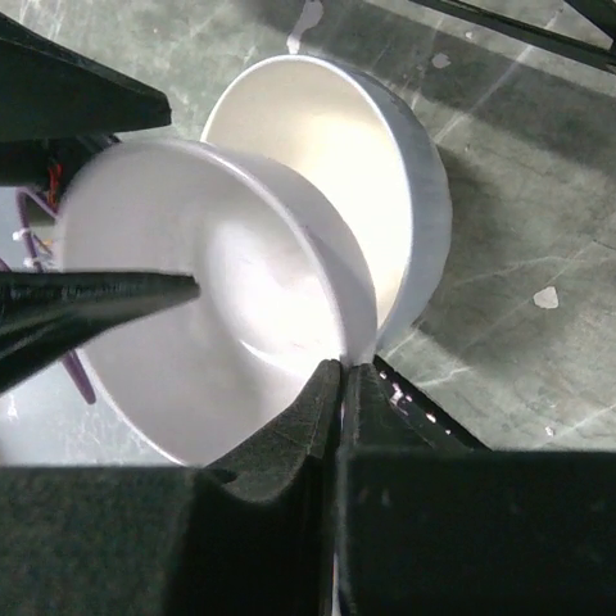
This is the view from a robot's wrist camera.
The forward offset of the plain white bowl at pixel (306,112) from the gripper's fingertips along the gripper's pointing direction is 12 centimetres.
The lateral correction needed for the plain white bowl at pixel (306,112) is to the left.
